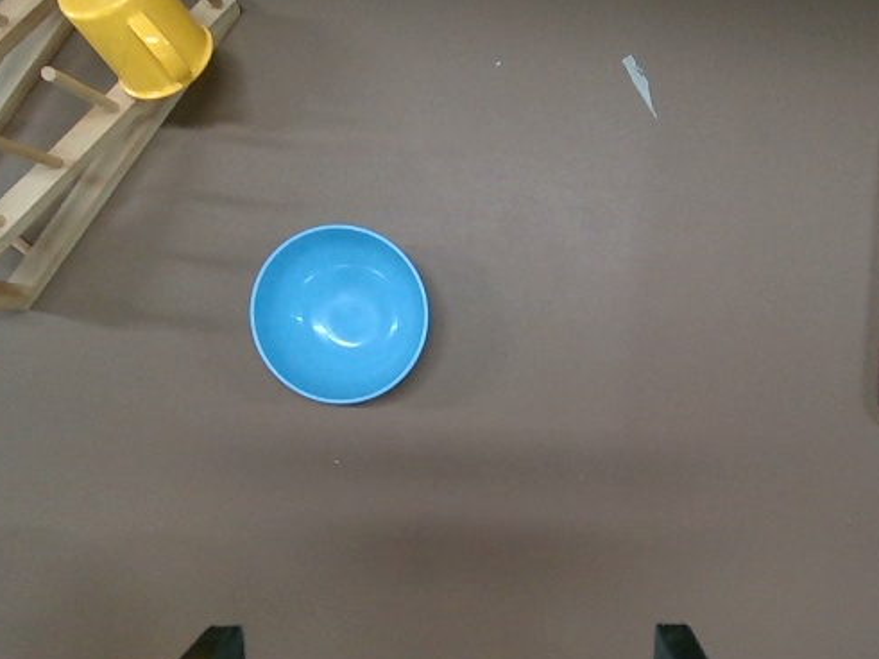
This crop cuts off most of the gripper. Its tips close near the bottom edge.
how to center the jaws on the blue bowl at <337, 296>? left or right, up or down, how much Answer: Left: 118 mm, then up: 92 mm
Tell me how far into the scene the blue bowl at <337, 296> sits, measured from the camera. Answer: 558 mm
